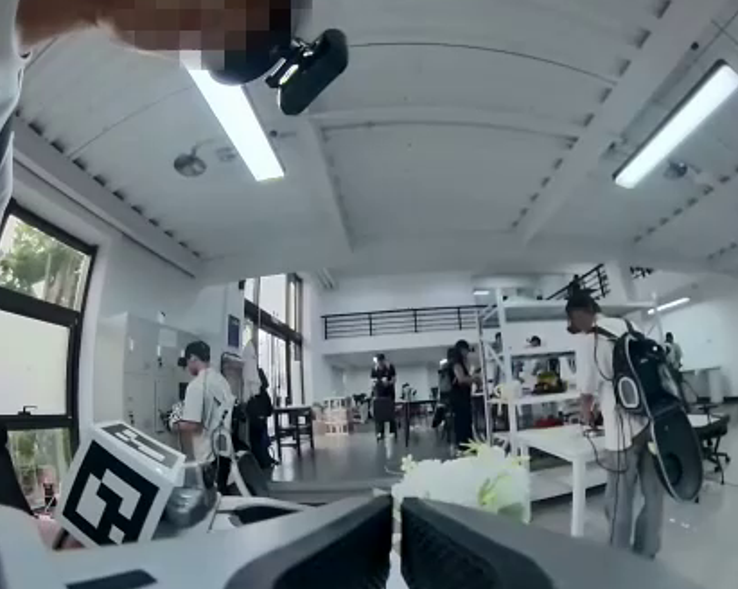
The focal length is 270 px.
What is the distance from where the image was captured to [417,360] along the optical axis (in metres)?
4.540

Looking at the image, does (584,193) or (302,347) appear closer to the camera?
(584,193)

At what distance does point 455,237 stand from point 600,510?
3097mm

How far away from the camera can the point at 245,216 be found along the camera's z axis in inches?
105.40

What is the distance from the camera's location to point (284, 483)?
239.4 centimetres

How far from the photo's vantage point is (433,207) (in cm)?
270.4

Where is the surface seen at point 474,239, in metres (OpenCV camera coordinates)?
(1.197, -0.665, 3.038)

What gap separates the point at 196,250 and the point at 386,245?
2.255 metres

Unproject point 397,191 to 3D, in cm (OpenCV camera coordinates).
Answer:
(24.7, -94.6, 249.0)

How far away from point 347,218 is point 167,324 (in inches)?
77.36

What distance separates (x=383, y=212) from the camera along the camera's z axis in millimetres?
2783

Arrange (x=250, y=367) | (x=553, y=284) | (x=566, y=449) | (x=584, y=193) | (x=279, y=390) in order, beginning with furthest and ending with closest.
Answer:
1. (x=553, y=284)
2. (x=279, y=390)
3. (x=250, y=367)
4. (x=584, y=193)
5. (x=566, y=449)

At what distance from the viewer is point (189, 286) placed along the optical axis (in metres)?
3.162

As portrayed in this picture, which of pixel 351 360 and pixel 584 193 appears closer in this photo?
pixel 584 193

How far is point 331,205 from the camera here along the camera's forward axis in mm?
2350

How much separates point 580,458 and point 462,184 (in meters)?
2.311

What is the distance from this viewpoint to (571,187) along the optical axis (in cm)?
191.8
